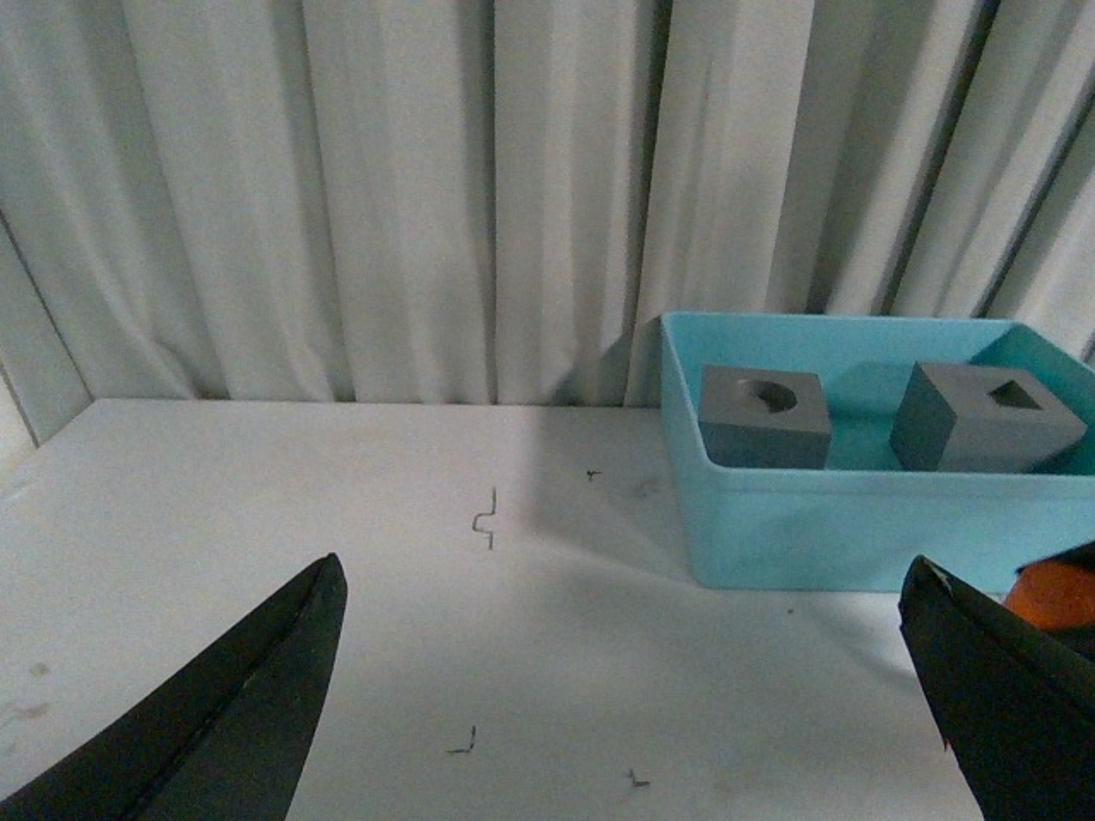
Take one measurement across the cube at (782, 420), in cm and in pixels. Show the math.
True size: about 8.8 cm
Edges: (698, 414), (830, 424)
Size in pixels = sqrt((830 - 698)^2 + (424 - 414)^2) = 132 px
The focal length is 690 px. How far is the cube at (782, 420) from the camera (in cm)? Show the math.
Depth = focal length * true size / size in pixels = 690 * 8.8 / 132 = 46.0 cm
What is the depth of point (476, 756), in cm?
35.6
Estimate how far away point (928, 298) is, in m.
0.59
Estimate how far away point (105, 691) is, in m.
0.39
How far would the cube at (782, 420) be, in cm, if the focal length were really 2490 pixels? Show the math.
Depth = focal length * true size / size in pixels = 2490 * 8.8 / 132 = 166.0 cm
